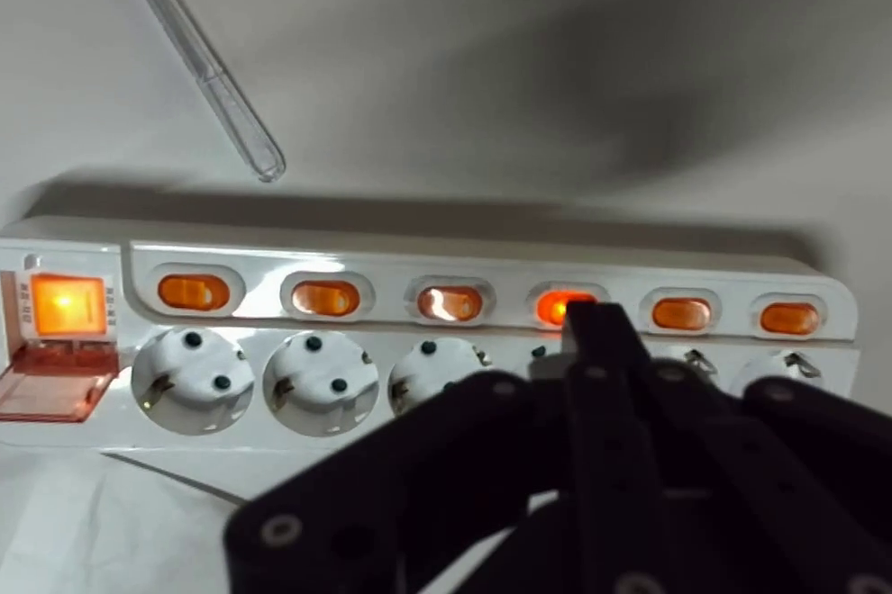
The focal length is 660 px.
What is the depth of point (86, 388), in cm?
20.6
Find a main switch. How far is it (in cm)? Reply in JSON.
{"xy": [67, 305], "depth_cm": 21.2}
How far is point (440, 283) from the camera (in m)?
0.22
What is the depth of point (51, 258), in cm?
20.6
